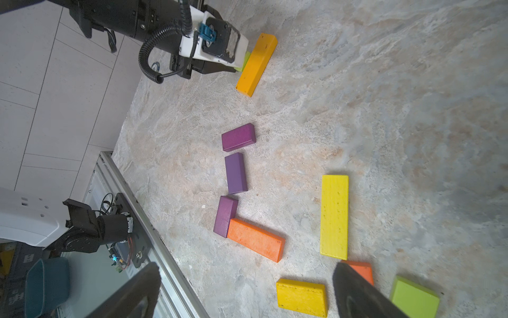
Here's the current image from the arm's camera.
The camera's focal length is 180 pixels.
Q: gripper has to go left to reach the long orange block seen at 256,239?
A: No.
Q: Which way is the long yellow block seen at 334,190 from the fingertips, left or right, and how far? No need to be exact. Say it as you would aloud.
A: Right: one hundred five millimetres.
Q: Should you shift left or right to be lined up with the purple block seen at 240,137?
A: Left.
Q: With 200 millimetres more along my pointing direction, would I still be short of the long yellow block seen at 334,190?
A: No.
